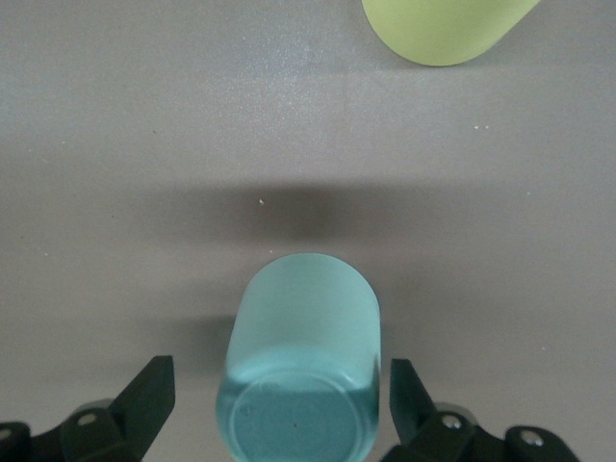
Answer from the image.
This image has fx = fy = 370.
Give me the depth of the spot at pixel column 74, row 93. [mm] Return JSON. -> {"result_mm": 181}
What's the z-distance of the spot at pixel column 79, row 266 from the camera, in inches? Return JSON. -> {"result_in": 7.9}
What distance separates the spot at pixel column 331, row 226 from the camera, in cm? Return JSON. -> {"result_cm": 19.2}
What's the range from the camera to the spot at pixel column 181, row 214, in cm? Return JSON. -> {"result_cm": 19.3}
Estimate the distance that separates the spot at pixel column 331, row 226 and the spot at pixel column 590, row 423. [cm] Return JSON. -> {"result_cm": 18.7}
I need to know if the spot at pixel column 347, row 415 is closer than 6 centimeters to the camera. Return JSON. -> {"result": false}
